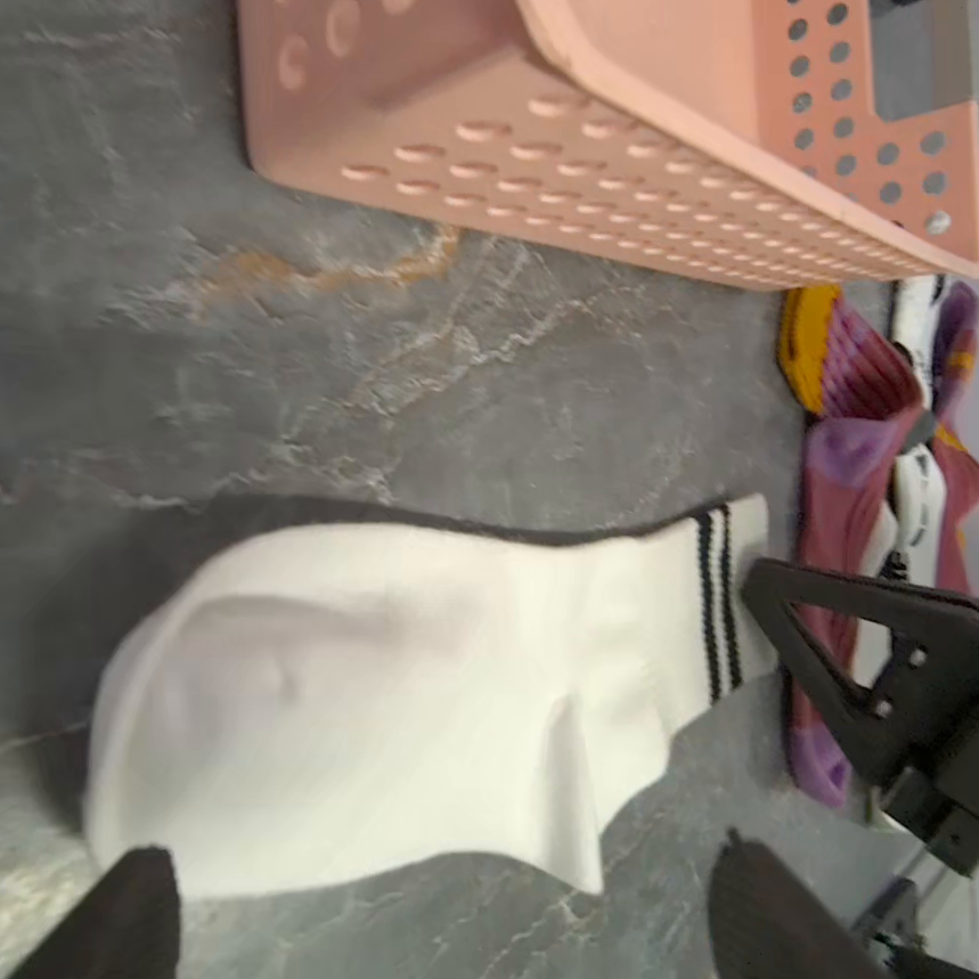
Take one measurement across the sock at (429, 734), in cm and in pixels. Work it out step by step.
Physical size: about 7.7 cm
Endpoints: (416, 528), (438, 853)
Size in the image = sqrt((438 - 416)^2 + (853 - 528)^2) = 326 px
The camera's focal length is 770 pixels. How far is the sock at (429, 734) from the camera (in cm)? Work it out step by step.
Depth = focal length * physical size / size in the image = 770 * 7.7 / 326 = 18.2 cm
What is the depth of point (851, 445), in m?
0.39
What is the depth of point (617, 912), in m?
0.26
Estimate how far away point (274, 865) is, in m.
0.16
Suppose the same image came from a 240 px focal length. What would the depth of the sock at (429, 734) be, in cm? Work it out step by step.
Depth = focal length * physical size / size in the image = 240 * 7.7 / 326 = 5.7 cm
